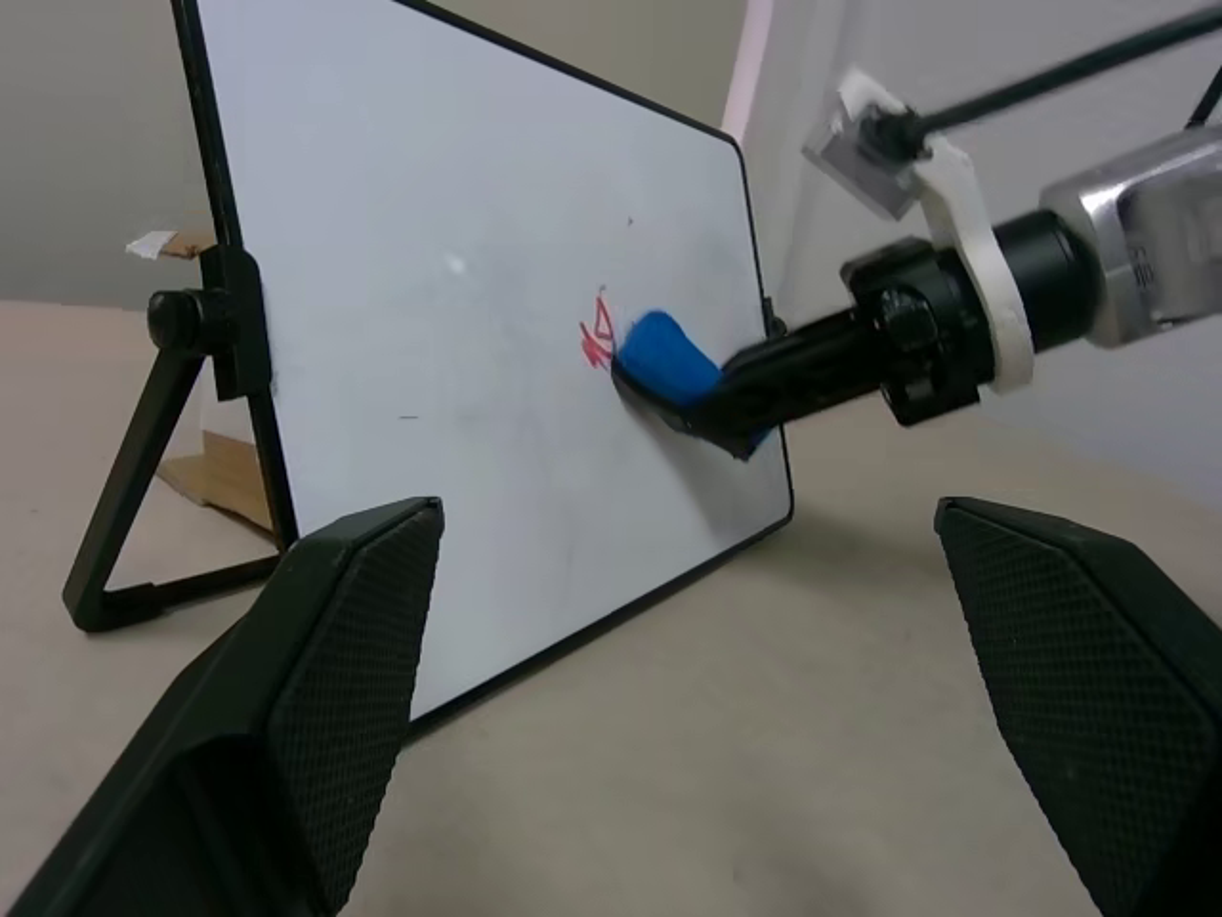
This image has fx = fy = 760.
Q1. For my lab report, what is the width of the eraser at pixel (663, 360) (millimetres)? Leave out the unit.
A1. 36

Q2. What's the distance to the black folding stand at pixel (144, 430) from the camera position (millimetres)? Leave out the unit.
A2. 175

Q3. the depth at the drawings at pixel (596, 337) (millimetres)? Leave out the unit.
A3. 266

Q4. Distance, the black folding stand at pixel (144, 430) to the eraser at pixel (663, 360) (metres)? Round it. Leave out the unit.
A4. 0.17

